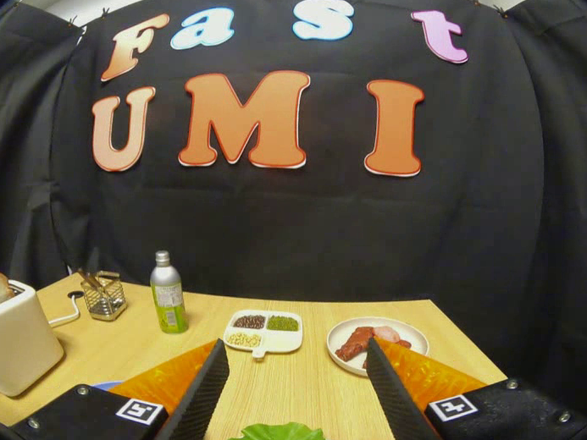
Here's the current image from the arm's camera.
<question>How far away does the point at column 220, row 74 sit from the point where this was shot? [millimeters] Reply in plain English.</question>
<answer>In this image, the depth of the point at column 220, row 74 is roughly 665 millimeters.</answer>
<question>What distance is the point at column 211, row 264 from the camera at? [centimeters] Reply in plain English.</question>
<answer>The depth of the point at column 211, row 264 is 76.4 centimeters.</answer>
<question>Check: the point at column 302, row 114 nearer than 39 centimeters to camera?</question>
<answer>No</answer>
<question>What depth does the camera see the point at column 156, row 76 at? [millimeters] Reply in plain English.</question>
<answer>The point at column 156, row 76 lies at roughly 686 millimeters from the camera.</answer>
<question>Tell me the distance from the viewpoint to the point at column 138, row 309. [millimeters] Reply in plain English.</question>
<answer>The point at column 138, row 309 lies at roughly 561 millimeters from the camera.</answer>
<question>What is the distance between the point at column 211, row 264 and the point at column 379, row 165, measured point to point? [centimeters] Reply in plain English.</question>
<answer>The direct distance between the point at column 211, row 264 and the point at column 379, row 165 works out to 55.5 centimeters.</answer>
